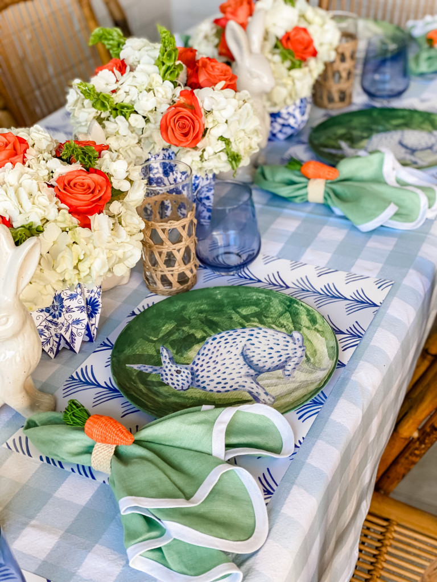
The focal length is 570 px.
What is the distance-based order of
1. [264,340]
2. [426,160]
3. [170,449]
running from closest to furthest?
[170,449], [264,340], [426,160]

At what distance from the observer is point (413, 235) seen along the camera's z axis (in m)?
1.06

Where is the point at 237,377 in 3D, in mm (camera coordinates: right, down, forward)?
(27, 121, 801)

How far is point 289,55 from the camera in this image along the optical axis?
1.25 meters

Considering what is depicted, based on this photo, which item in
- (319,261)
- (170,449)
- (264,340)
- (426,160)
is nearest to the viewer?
(170,449)

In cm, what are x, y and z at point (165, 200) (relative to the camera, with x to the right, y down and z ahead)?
(-9, -15, 96)

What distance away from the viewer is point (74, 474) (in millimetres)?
695

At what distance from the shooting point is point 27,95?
1.90 meters

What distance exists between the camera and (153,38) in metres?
2.96

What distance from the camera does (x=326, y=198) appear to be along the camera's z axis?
1.13 m

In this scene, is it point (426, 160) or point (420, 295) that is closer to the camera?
point (420, 295)

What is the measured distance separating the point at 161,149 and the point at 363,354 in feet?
1.59

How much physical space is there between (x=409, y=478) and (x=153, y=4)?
2.51 m

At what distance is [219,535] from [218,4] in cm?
283

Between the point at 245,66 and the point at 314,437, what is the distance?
2.48 feet

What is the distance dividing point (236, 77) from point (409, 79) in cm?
73

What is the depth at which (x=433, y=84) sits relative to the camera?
63.3 inches

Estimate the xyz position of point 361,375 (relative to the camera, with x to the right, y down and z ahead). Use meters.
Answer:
(0.20, 0.12, 0.79)

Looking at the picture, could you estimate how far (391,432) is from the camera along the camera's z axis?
3.43 ft

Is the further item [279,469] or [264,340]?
[264,340]

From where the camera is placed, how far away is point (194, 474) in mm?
641

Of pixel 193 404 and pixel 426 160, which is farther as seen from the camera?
pixel 426 160

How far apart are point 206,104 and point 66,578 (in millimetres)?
701
